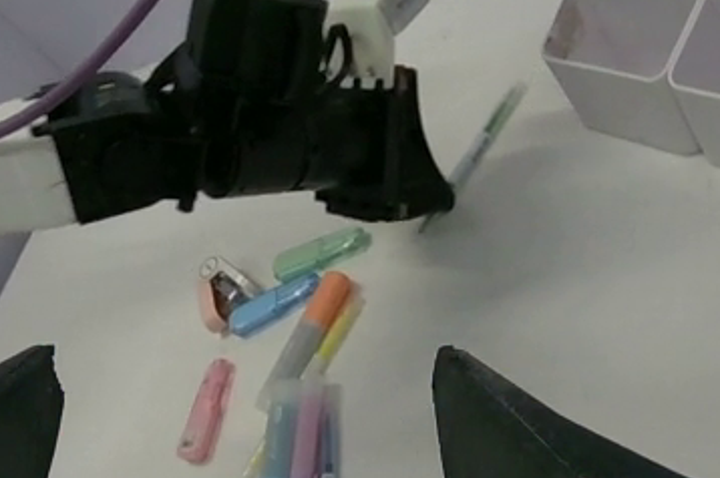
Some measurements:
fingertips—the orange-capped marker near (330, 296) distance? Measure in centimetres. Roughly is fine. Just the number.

43

